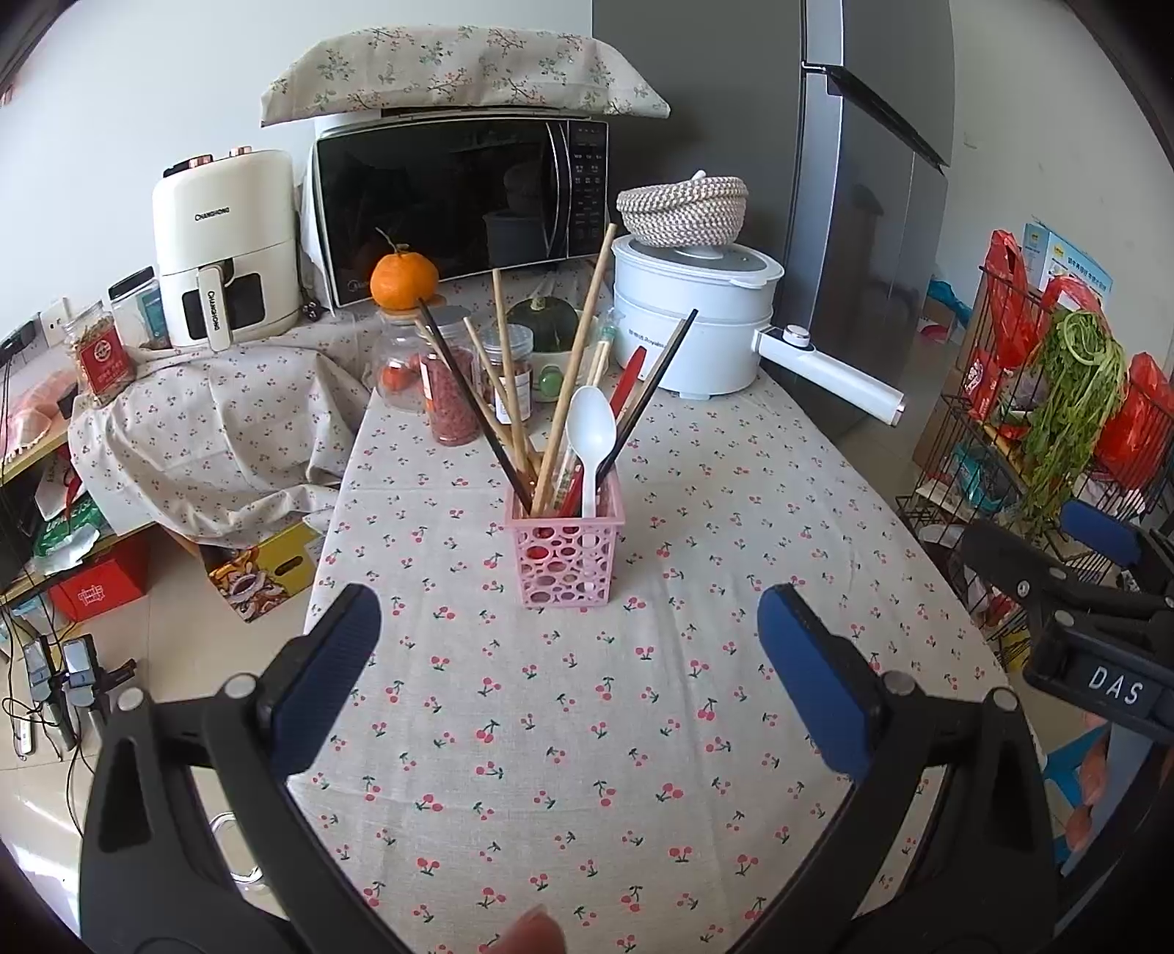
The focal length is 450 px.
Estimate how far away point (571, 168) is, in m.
0.586
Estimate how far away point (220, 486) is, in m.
0.533
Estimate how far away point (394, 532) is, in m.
0.394
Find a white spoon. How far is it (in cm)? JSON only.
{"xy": [588, 419], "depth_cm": 30.5}
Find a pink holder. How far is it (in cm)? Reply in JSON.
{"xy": [564, 561], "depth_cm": 30.7}
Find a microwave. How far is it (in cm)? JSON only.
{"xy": [478, 190], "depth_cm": 54.7}
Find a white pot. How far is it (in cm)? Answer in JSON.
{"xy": [727, 282], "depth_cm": 46.0}
